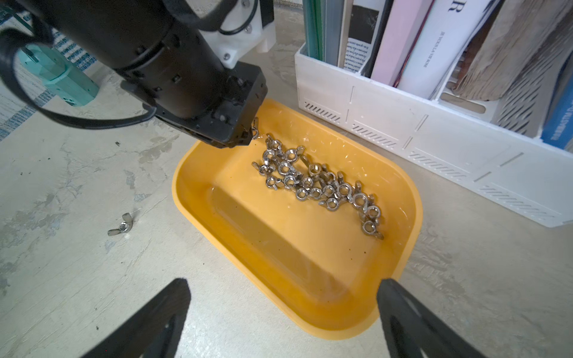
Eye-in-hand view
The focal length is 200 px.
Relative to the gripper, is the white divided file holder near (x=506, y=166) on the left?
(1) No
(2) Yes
(1) No

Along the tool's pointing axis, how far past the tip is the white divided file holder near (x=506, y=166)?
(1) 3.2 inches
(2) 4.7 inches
(2) 4.7 inches

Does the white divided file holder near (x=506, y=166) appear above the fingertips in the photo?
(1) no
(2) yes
(2) yes

